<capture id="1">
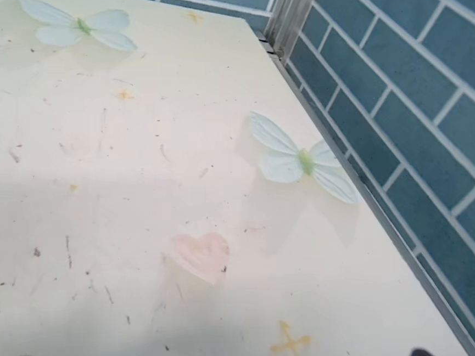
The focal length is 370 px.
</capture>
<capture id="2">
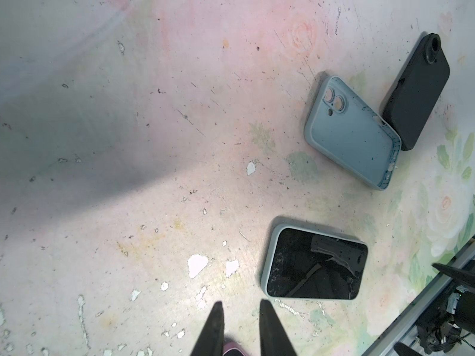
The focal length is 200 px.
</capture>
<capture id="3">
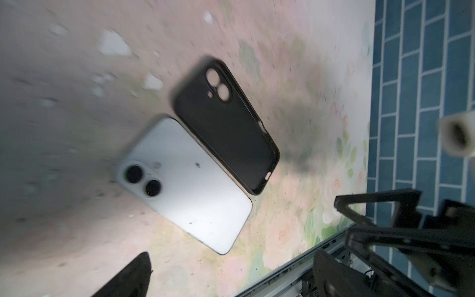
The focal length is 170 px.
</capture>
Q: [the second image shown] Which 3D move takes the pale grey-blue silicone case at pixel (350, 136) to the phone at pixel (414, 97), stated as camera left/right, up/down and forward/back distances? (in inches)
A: right by 4.0 inches, up by 2.3 inches and forward by 1.1 inches
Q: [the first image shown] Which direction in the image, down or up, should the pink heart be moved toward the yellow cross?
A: down
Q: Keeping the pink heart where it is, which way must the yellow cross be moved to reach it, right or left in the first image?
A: left
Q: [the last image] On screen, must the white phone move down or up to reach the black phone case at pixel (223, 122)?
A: up
